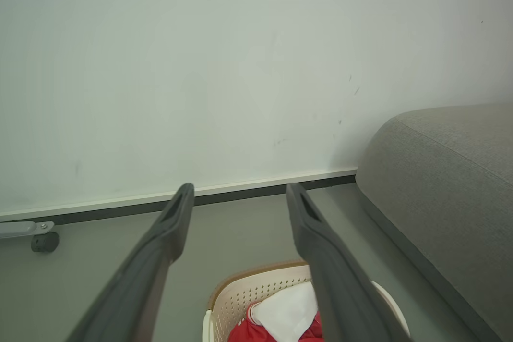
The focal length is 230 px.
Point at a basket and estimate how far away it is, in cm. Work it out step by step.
Pixel: (249, 286)
Edges: (202, 330), (291, 262)
Apparent size = √((291 − 202)² + (330 − 262)²) = 112 px
True size ≈ 19.7 cm
Distance = focal length × true size / apparent size = 230 × 19.7 / 112 = 40.5 cm
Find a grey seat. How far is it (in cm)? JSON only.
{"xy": [450, 178], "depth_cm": 44.2}
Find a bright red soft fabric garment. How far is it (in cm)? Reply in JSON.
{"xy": [249, 334], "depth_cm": 43.4}
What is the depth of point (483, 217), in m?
0.387
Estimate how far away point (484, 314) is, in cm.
39.3
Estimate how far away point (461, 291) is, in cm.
43.2
